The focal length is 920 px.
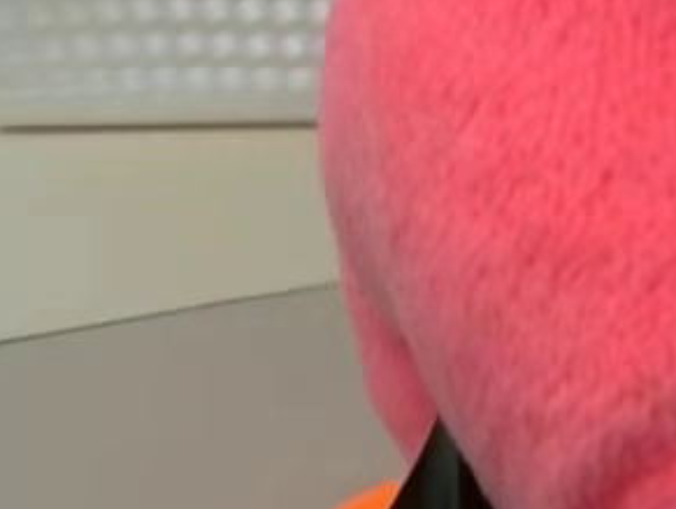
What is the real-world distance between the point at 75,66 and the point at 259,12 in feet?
0.296

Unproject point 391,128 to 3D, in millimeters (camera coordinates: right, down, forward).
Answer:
(4, -9, 67)

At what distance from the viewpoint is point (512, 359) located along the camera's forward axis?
5.5cm

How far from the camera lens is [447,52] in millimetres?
65

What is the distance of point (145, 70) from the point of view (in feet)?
1.374

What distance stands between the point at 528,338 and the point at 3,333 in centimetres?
30.4

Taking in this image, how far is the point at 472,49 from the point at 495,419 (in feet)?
0.083

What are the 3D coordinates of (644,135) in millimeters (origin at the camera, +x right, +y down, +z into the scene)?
(19, -8, 56)

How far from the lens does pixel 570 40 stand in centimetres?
6.0

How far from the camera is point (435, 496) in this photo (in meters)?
0.065

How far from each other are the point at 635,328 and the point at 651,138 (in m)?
0.013

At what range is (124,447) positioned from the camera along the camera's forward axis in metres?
0.276

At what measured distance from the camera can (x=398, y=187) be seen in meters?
0.065

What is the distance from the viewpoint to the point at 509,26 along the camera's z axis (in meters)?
0.063

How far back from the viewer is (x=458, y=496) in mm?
63

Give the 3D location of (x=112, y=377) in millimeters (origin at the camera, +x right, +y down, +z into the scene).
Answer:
(-71, 40, 303)
